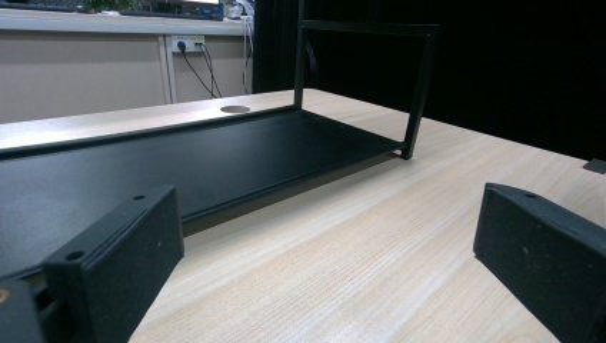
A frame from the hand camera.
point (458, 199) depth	30.3 cm
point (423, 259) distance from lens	21.9 cm
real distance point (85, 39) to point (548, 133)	169.6 cm
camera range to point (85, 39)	128.0 cm
